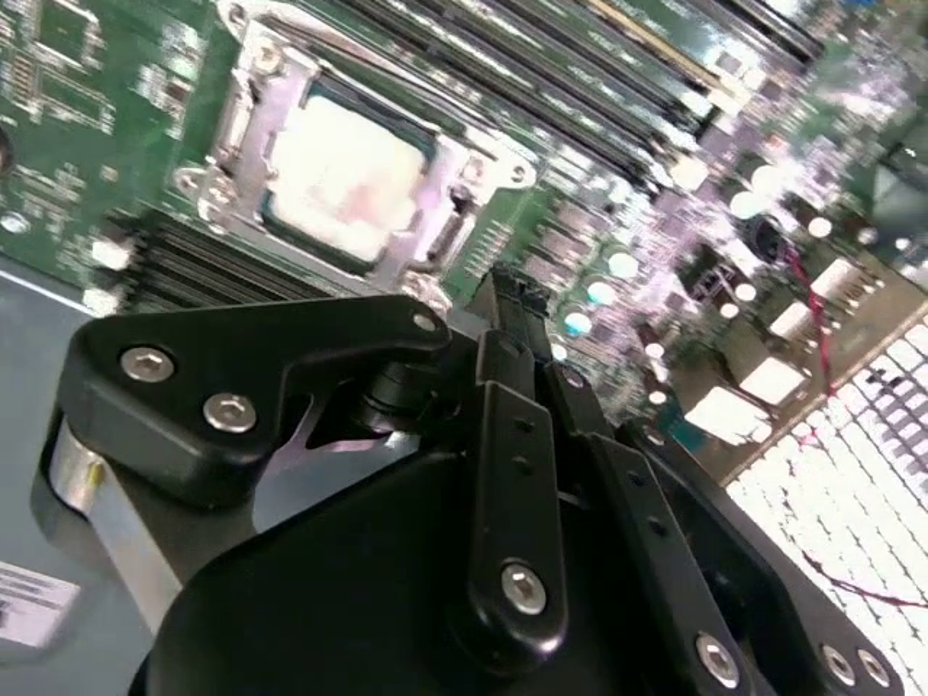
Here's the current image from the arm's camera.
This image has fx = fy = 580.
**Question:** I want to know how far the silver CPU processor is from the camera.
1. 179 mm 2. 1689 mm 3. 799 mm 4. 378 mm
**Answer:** 1

